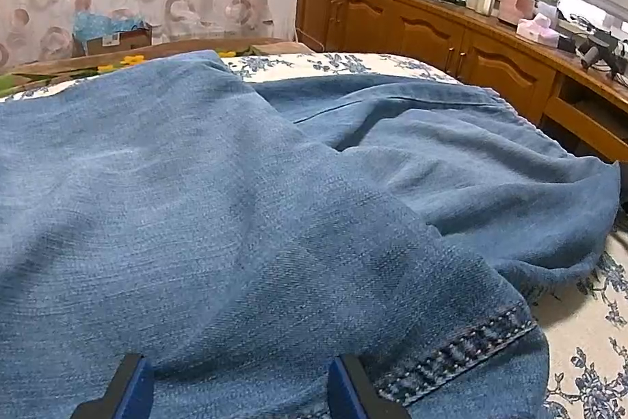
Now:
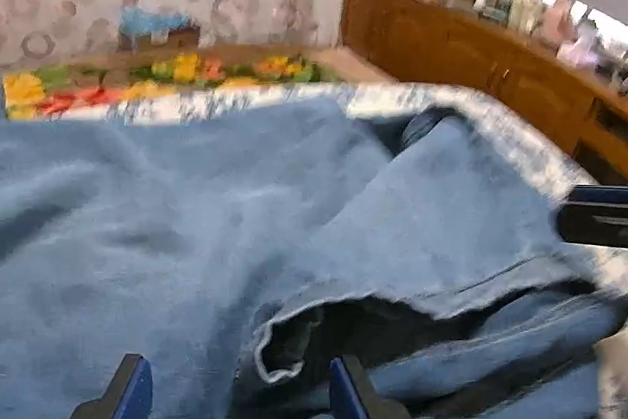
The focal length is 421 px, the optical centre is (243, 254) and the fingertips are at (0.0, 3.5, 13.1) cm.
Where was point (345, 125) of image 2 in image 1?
[213, 76]
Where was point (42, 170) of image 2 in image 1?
out of view
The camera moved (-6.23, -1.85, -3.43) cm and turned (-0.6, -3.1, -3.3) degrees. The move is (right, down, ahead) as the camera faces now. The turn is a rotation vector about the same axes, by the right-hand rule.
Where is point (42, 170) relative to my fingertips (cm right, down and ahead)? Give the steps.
Match in image 1: out of view, so can't triangulate
Estimated depth ≈ 18.2 cm
Right of the camera ≈ -9.6 cm
Down from the camera ≈ -4.0 cm
From the fingertips = (right, down, depth) - fingertips = (-9.6, -4.0, 18.2) - (0.0, 3.5, 13.1) = (-9.6, -7.5, 5.1) cm
Would the fingertips close on that exact spot? no
